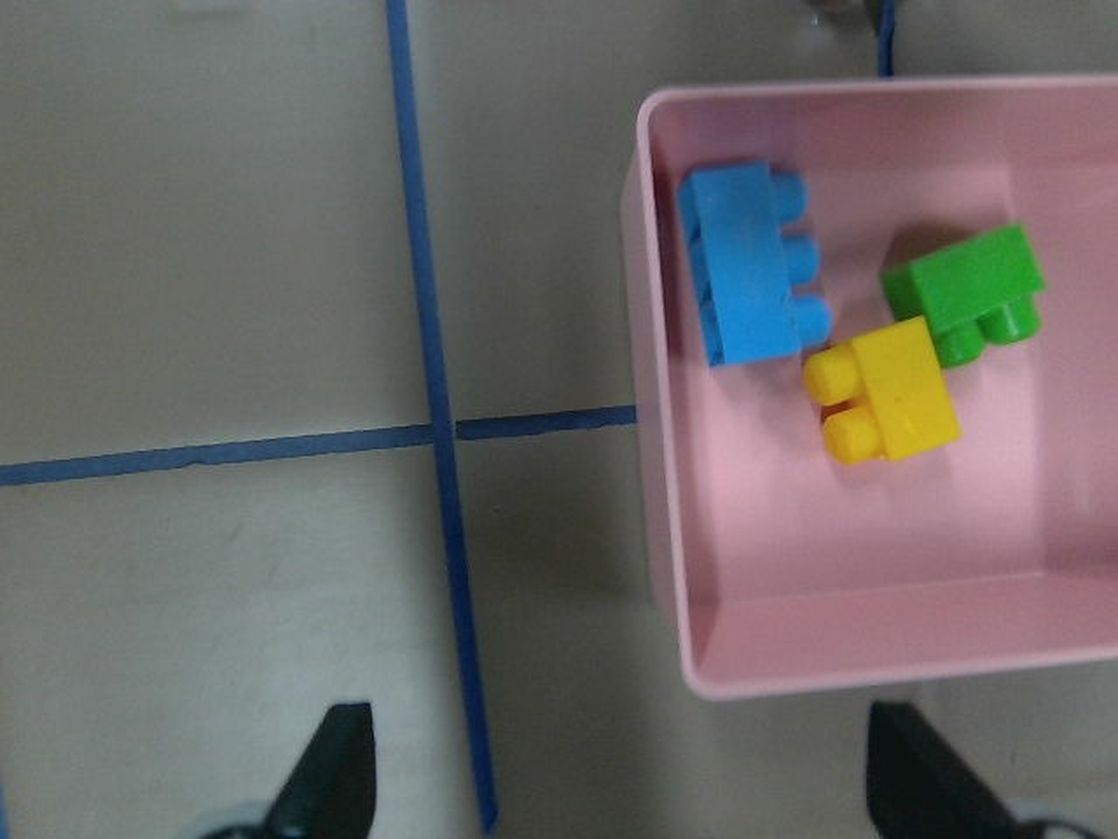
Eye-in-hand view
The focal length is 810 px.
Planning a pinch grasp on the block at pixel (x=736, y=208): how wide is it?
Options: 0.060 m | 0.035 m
0.060 m
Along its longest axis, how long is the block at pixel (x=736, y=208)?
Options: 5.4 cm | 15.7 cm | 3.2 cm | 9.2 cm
9.2 cm
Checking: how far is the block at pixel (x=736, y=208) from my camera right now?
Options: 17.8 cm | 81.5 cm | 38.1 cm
38.1 cm
